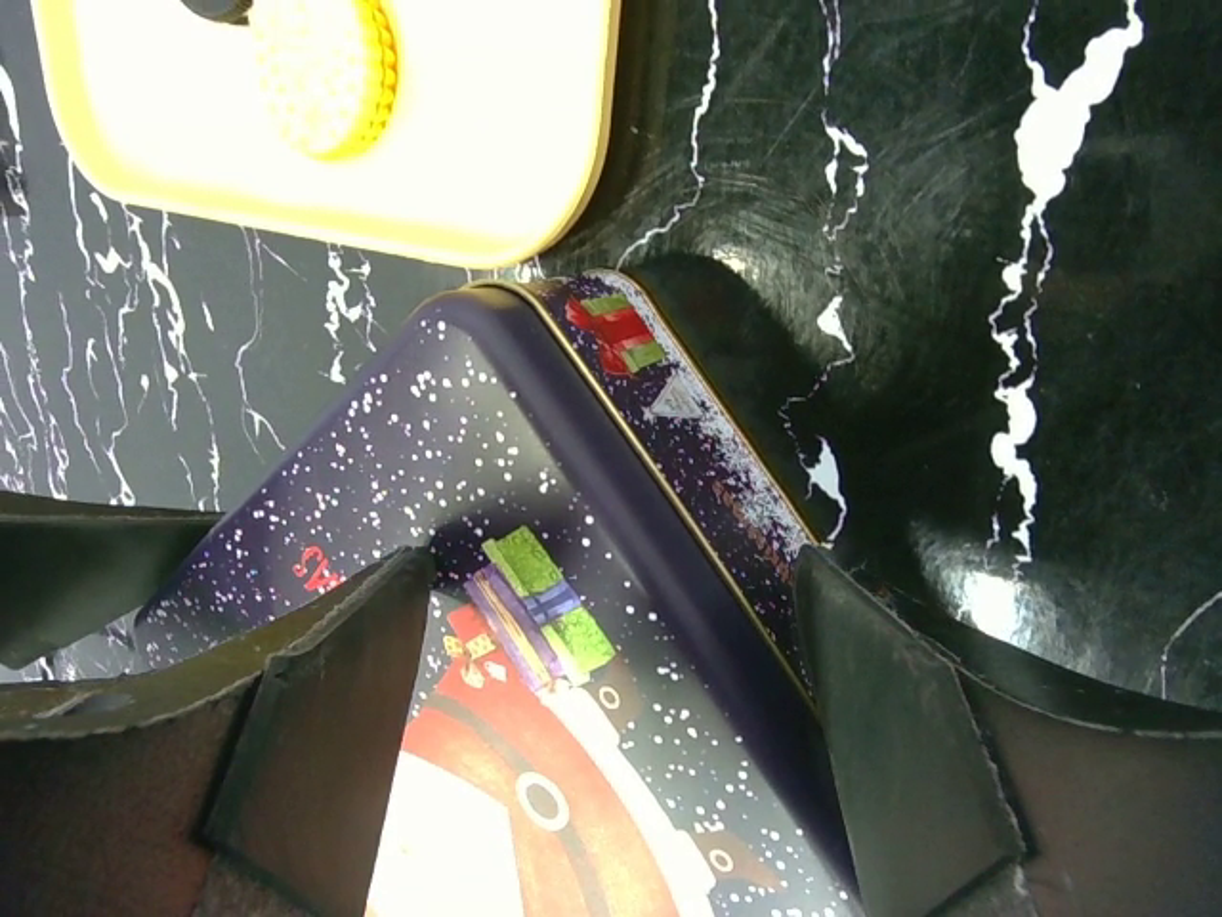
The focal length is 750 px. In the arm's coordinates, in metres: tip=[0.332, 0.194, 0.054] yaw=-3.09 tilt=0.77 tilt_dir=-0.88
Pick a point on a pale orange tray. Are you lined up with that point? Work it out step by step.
Pale orange tray: at (482, 167)
Spot straight below the gripper: (609, 564)
Error right in the image ~ -0.060 m
Error up in the image ~ 0.080 m
Image right, in the arm's axes = (cos(yaw), sin(yaw)) = (cos(-3.09), sin(-3.09)) = (-0.999, -0.052)
Image up, in the arm's axes = (-sin(yaw), cos(yaw)) = (0.052, -0.999)
Move = error right * image right + error up * image up = -0.060 * (-0.999, -0.052) + 0.080 * (0.052, -0.999) = (0.064, -0.077) m
New position = tip + move = (0.332, 0.194) + (0.064, -0.077) = (0.396, 0.117) m
Distance to move = sqrt(0.064**2 + (-0.077)**2) = 0.100 m
Lined up (within 0.02 m)? 0.100 >= 0.02, so no
